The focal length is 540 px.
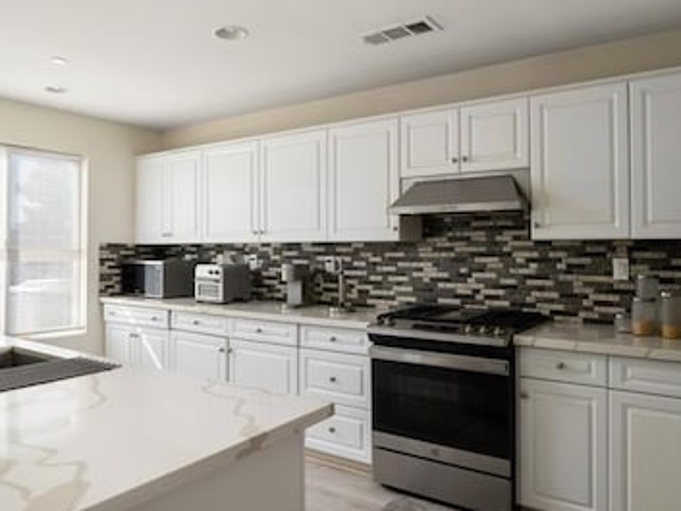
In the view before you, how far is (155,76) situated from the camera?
11.3ft

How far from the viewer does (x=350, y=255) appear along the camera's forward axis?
401 cm

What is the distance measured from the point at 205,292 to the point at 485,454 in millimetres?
2398

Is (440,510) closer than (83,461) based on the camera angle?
No

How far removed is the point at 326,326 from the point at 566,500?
5.07 ft

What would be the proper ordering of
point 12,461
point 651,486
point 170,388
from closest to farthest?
1. point 12,461
2. point 170,388
3. point 651,486

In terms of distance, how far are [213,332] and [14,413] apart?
2.58 meters

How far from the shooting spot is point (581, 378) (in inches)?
102

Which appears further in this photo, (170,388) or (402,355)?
(402,355)

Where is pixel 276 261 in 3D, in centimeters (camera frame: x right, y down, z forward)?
(-54, 5, 438)

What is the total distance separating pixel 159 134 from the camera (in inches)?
202

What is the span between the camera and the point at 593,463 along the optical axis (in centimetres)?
257

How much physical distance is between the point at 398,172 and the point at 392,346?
1.11m

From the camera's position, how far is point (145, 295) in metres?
4.56

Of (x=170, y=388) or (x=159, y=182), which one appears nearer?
(x=170, y=388)

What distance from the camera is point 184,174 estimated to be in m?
4.51

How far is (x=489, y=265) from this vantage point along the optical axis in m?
3.43

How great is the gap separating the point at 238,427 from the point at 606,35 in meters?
2.90

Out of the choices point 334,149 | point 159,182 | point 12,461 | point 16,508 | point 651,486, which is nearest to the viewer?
point 16,508

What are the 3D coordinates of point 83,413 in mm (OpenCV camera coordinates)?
(-655, 402, 1322)

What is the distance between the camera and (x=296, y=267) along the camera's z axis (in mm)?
3991

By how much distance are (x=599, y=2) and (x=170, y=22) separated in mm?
2067

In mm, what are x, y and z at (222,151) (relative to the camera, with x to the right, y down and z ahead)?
(-961, -839, 4247)
